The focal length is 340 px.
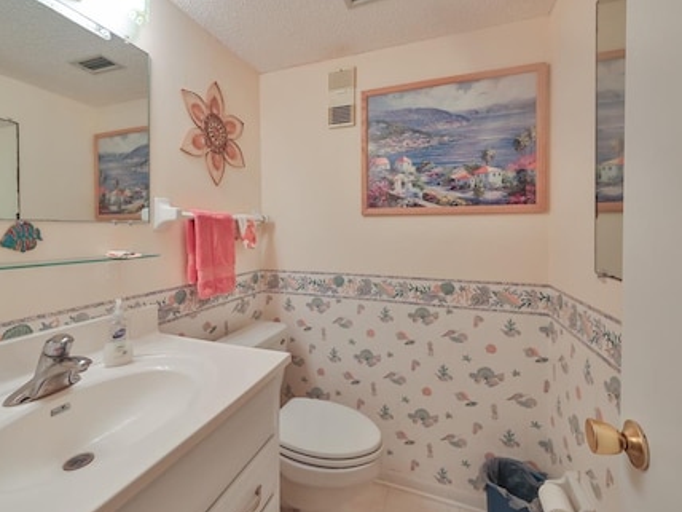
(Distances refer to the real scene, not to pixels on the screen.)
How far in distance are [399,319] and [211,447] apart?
1.03 m

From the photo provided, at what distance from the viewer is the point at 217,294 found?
4.44 feet

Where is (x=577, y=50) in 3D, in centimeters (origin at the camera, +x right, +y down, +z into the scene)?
(73, -65, 108)

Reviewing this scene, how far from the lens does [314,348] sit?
5.63 feet

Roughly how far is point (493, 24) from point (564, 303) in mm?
1116

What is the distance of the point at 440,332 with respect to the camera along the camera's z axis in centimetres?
152

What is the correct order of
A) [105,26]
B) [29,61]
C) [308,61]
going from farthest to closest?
[308,61], [105,26], [29,61]

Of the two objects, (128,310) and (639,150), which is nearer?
(639,150)

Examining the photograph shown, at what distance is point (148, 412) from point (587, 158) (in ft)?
4.56

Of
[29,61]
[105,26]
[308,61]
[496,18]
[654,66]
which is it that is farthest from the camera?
[308,61]

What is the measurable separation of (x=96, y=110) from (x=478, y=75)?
1.41 meters

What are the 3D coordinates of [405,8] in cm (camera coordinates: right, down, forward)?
(24, -94, 125)

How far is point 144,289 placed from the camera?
112 cm

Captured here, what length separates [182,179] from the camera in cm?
124

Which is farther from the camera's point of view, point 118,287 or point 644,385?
point 118,287

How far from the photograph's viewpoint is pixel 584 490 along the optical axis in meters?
1.05

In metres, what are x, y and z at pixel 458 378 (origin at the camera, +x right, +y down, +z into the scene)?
(0.48, 0.51, 1.52)

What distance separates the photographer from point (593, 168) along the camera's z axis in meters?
1.00

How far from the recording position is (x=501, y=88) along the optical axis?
4.53 feet

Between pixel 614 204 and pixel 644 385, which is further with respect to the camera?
pixel 614 204

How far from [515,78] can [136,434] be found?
1.72 meters

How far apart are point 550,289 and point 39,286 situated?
5.49 ft

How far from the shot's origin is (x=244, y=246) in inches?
63.0
